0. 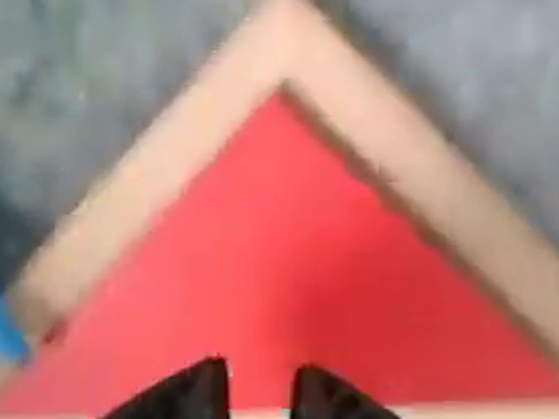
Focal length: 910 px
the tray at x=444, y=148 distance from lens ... 13.8 cm
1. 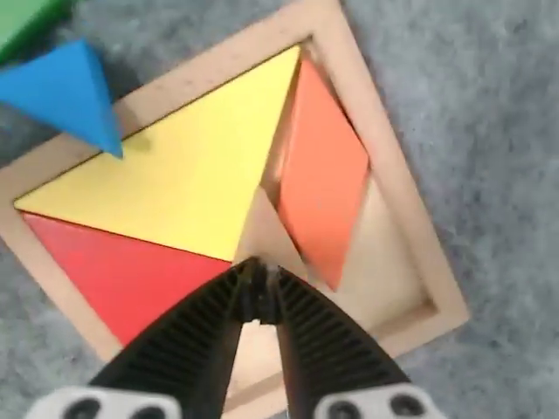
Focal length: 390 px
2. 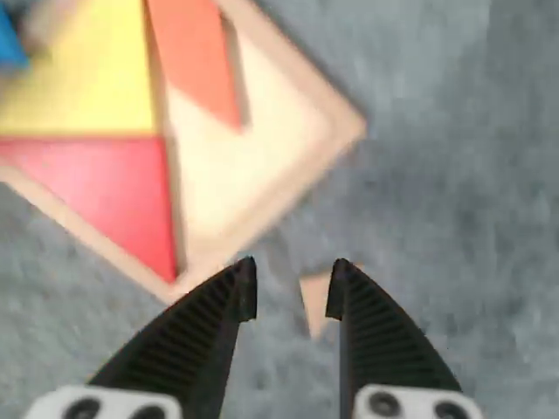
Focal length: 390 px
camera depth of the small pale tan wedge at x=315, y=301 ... 19.0 cm
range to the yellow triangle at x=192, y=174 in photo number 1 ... 11.8 cm
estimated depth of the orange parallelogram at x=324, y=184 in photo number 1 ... 12.3 cm
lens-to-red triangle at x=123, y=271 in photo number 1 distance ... 12.6 cm
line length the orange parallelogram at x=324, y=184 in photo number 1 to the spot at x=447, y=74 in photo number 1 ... 5.2 cm
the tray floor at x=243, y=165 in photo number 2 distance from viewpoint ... 17.1 cm
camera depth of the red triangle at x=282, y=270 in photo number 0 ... 14.0 cm
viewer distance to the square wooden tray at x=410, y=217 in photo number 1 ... 13.3 cm
